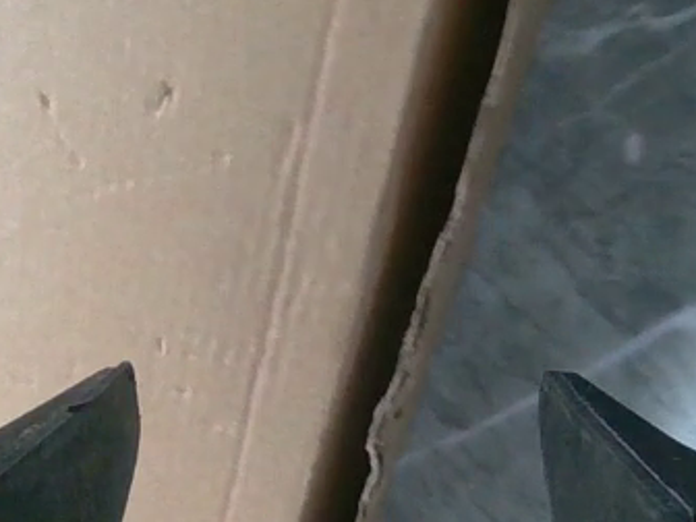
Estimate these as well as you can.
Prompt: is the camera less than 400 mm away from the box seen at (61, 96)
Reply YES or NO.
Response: YES

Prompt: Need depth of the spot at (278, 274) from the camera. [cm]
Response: Looks like 15.8 cm.

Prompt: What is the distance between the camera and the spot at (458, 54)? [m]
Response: 0.137 m or so.

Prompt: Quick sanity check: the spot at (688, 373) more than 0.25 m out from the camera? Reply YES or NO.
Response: NO

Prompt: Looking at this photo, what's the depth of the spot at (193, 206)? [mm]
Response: Looks like 162 mm.

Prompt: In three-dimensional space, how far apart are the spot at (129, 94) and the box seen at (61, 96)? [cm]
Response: Around 1.5 cm.

